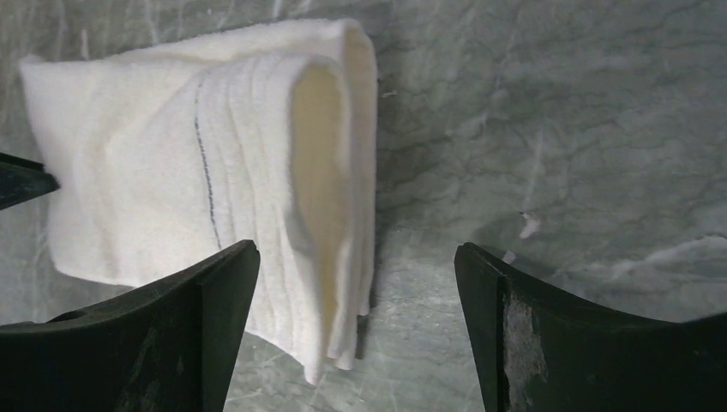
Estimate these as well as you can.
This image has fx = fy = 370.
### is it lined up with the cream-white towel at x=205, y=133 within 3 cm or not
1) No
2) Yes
1) No

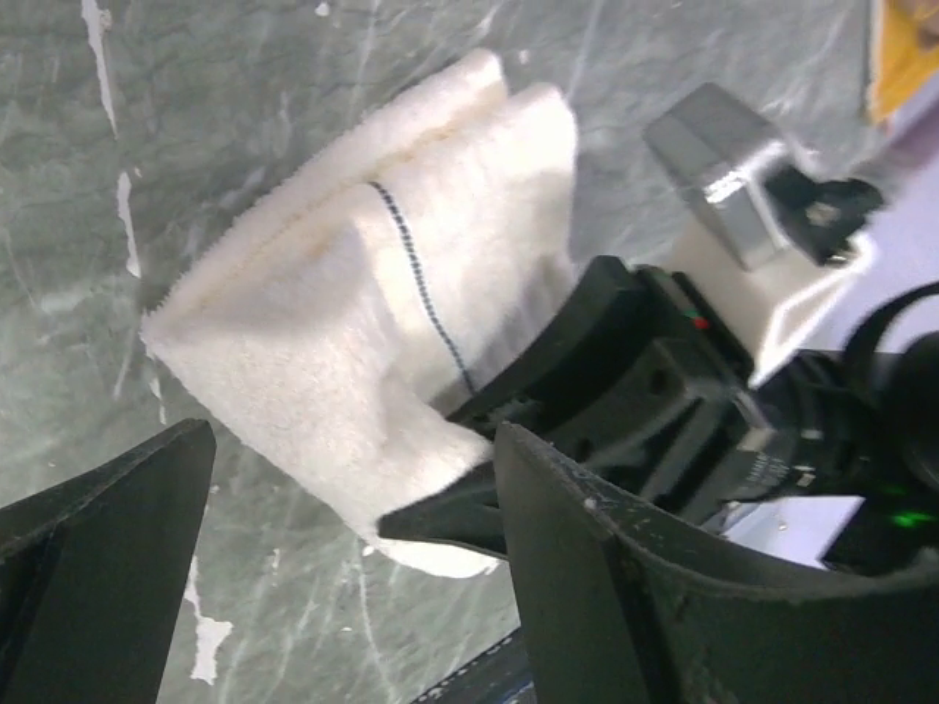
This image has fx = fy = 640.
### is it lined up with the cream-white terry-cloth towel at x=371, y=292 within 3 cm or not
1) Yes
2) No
1) Yes

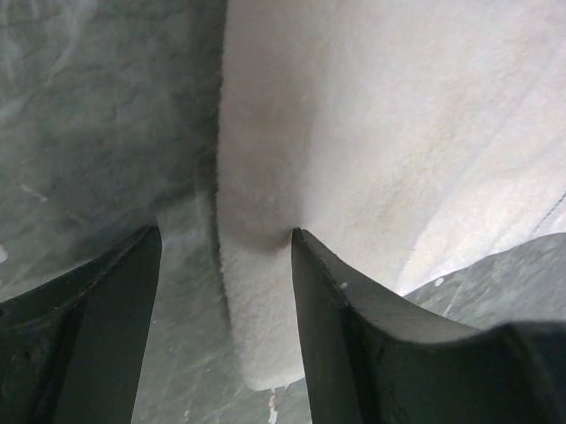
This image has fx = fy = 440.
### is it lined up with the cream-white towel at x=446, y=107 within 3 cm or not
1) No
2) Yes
1) No

